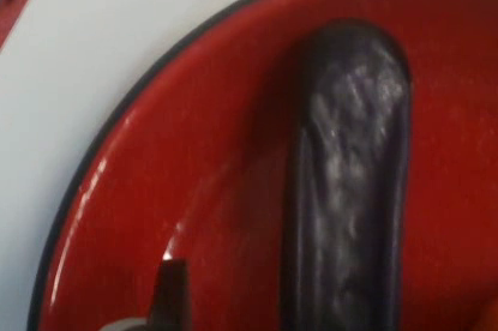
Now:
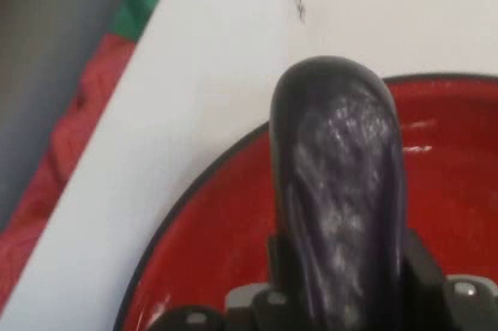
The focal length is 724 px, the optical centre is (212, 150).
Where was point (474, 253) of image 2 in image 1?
[480, 171]
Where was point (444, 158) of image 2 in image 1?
[459, 58]
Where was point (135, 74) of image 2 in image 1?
out of view
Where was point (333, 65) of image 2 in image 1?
moved
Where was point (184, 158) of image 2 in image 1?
[137, 45]
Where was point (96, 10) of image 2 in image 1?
out of view
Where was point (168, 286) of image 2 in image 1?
[113, 196]
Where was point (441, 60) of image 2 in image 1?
out of view
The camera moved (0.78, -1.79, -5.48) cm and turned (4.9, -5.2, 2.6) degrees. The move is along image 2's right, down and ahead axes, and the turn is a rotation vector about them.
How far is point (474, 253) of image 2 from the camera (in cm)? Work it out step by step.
Same point in image 1: (480, 171)
Lens distortion: small
With the camera's turn undone = (480, 171) rotated by (-4.9, 5.2, -2.6) degrees = (561, 221)
Parallax in x = 561 - 474 = 87 px
Pixels from centre = 561 - 212 = 349 px
Depth = (focal length * move right - pixels from centre * move ahead) / parallax = (724 * 0.78 - 349 * (-5.48)) / 87 = (564.72 - (-1912.52)) / 87 = 2477.24 / 87 = 28.5 cm
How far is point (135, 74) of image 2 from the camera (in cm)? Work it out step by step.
Same point in image 1: out of view, so can't triangulate
Depth by eye ~ 32.4 cm
